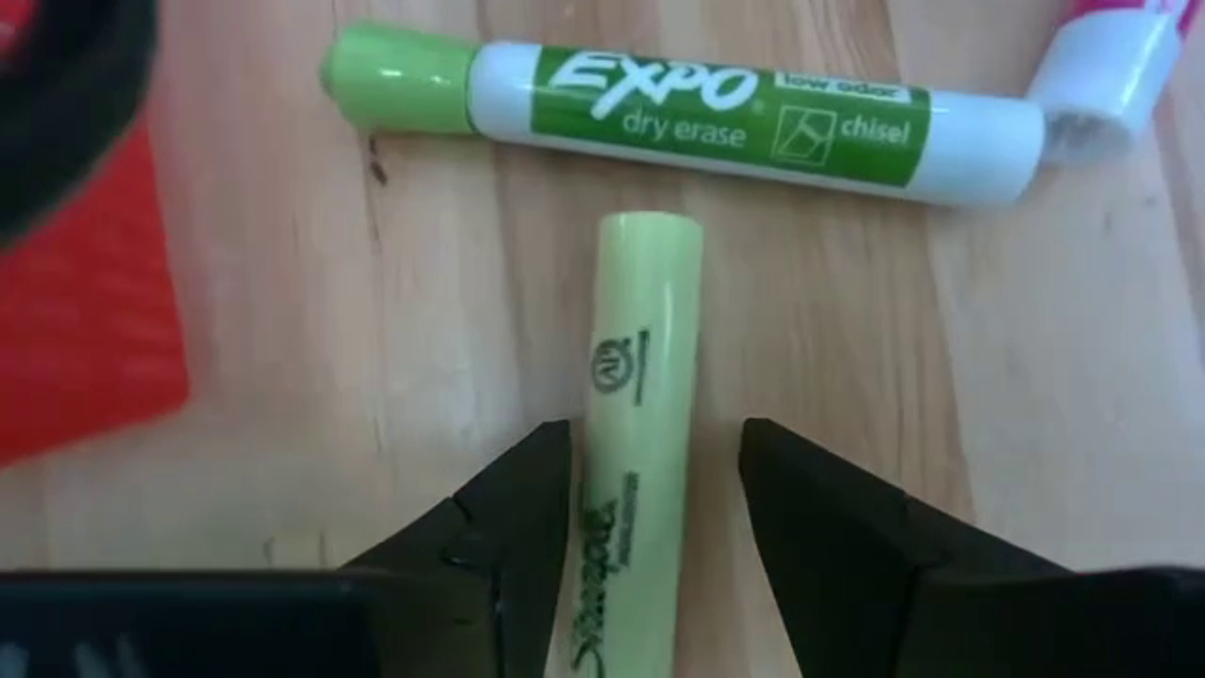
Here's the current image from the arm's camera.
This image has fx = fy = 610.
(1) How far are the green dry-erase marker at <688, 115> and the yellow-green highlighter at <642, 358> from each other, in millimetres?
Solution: 40 mm
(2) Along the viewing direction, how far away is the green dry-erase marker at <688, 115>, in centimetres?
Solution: 9.9 cm
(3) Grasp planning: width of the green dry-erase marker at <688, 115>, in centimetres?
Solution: 1.6 cm
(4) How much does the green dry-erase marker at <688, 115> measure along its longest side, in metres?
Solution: 0.122 m
